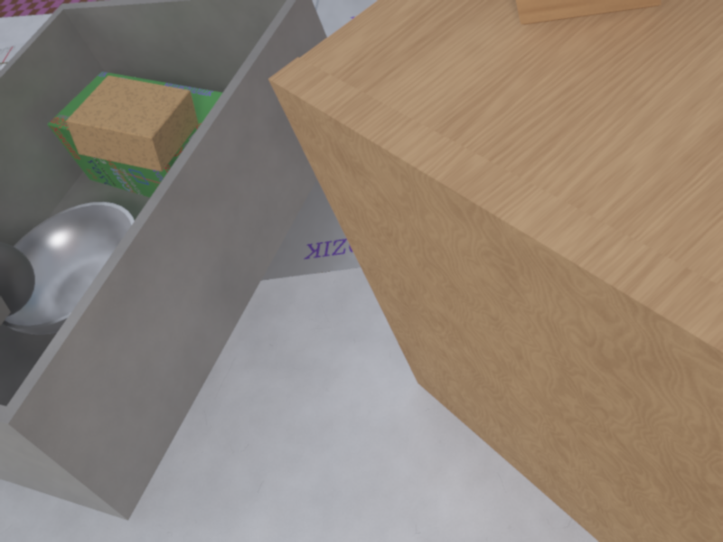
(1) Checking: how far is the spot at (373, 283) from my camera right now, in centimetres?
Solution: 42.3
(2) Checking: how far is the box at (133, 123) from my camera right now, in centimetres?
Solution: 58.4
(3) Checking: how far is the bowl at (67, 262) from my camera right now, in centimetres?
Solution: 67.5
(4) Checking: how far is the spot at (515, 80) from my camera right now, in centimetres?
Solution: 28.5
